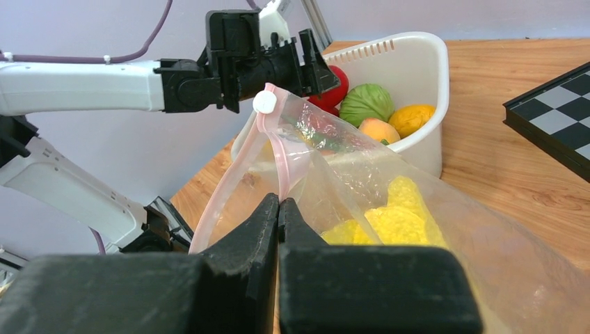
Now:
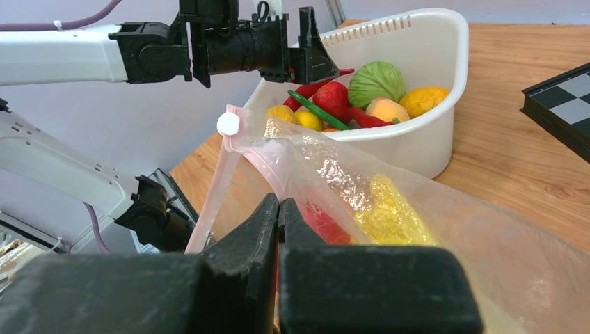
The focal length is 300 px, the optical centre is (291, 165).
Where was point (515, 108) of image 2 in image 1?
[499, 120]
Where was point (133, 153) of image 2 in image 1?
[133, 183]
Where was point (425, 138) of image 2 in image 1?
[414, 156]
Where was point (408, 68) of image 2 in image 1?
[395, 88]
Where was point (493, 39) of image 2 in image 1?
[473, 55]
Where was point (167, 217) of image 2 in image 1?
[170, 245]
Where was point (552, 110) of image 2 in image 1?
[531, 121]
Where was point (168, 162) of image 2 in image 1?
[168, 190]
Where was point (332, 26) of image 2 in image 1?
[321, 48]
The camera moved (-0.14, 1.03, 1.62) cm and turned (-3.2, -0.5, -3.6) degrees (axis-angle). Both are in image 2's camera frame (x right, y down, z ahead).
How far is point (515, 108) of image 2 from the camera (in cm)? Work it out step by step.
In image 1: (499, 120)
Lens distortion: small
With the camera's turn undone = (499, 120) rotated by (3.2, 0.5, 3.6) degrees = (508, 116)
Disparity in y = 116 - 108 = 8 px, too small to triangulate
Depth by eye ~ 46.1 cm
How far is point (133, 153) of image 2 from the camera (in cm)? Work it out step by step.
In image 1: (133, 183)
Lens distortion: small
With the camera's turn undone = (133, 183) rotated by (3.2, 0.5, 3.6) degrees = (136, 156)
Disparity in x = 136 - 133 = 3 px, too small to triangulate
Depth by eye ~ 76.5 cm
